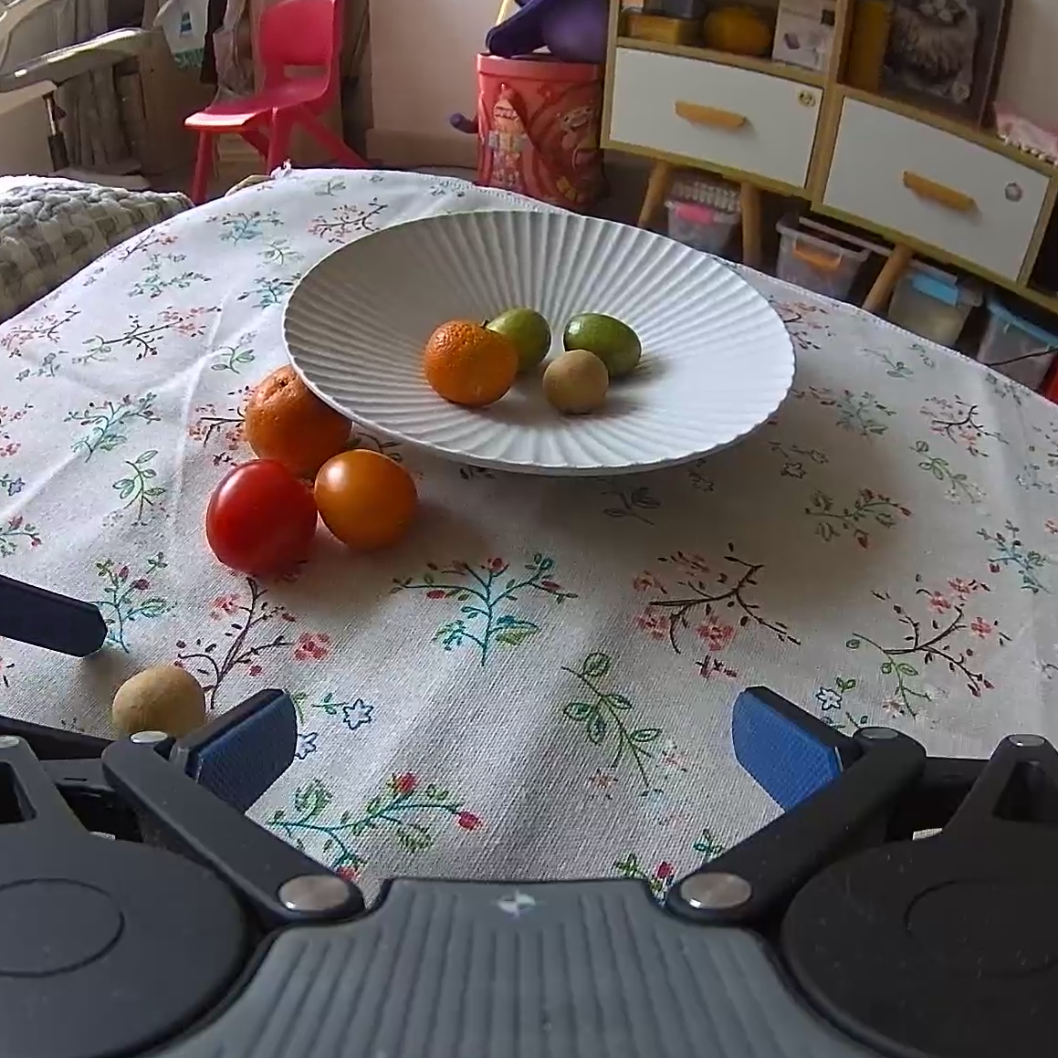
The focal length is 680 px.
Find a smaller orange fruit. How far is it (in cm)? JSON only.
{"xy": [365, 500], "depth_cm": 21.0}
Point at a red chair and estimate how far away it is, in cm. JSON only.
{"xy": [274, 89], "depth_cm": 123.3}
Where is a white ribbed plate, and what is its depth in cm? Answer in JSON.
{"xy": [666, 299], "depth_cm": 30.4}
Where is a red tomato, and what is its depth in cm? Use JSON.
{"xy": [262, 516], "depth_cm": 20.1}
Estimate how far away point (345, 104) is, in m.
1.538
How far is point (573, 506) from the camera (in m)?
0.238
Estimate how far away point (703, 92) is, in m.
0.906
